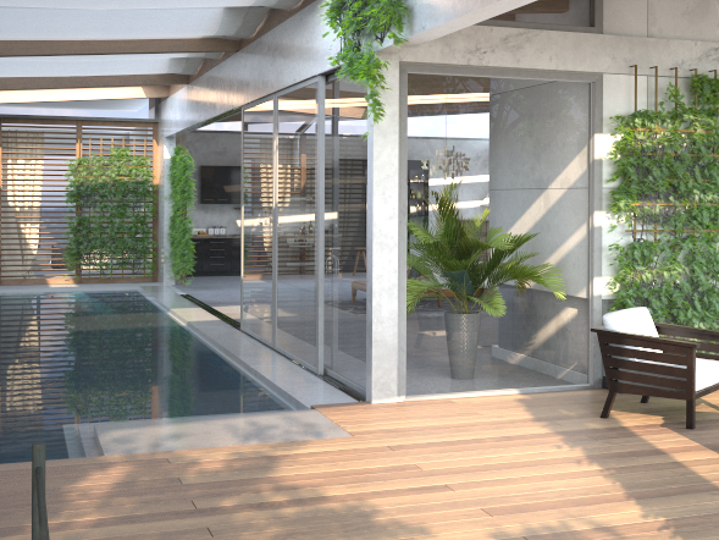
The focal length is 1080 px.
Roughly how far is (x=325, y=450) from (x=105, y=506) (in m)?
1.60

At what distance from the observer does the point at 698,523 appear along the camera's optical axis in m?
5.26

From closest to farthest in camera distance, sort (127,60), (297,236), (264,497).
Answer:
(264,497)
(297,236)
(127,60)

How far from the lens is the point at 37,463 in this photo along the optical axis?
119 inches

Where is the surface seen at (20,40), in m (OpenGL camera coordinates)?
(-3.91, 2.66, -12.74)

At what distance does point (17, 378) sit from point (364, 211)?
12.4 feet

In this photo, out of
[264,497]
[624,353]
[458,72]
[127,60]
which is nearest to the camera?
[264,497]

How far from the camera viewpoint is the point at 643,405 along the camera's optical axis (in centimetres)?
829

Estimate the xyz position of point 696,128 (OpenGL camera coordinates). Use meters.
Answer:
(2.87, 1.20, -8.99)

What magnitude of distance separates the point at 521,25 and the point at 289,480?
435 cm

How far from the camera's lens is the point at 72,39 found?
12.9 m

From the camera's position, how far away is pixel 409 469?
639 centimetres

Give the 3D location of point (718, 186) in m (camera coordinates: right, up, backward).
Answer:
(3.09, 0.71, -9.09)

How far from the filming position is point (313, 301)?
33.3 ft

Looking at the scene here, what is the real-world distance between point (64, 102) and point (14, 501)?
51.9 feet

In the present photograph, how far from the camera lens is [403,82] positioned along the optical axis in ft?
27.5

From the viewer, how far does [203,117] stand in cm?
1601

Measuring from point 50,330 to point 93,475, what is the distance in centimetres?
803

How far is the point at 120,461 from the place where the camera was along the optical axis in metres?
6.70

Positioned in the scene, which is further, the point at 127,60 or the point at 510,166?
the point at 127,60

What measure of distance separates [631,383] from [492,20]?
308cm

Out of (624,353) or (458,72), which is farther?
(458,72)
